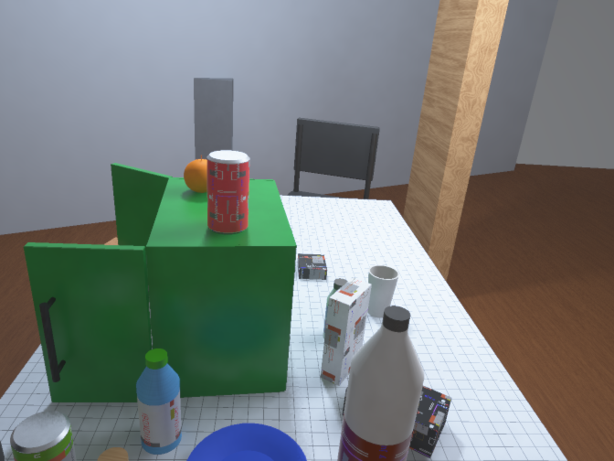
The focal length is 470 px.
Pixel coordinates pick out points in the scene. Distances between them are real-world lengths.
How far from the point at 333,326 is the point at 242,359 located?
168 mm

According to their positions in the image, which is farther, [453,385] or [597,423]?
[597,423]

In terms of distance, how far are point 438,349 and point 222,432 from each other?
490mm

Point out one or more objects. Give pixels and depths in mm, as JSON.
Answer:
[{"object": "cup", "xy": [381, 288], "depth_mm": 1042}, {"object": "box", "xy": [312, 266], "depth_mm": 1222}, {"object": "bottle", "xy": [382, 393], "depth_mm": 525}]

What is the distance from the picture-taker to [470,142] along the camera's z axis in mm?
2134

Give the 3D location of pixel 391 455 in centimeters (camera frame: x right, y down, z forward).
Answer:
(10.1, 27.0, 56.2)

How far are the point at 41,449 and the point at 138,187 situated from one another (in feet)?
1.98

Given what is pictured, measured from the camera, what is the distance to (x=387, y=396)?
0.53m

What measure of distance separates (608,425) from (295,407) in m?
1.53

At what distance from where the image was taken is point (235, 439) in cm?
71.9

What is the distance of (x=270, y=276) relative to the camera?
0.74m

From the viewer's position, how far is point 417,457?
0.73 metres

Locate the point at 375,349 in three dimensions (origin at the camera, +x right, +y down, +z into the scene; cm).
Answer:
(7.9, 13.7, 53.6)

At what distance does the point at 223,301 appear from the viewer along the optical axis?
2.433ft

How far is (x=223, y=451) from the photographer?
0.70m

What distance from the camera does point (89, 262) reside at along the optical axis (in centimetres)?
67.4

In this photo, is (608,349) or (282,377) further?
(608,349)

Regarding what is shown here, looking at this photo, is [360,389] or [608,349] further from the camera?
[608,349]
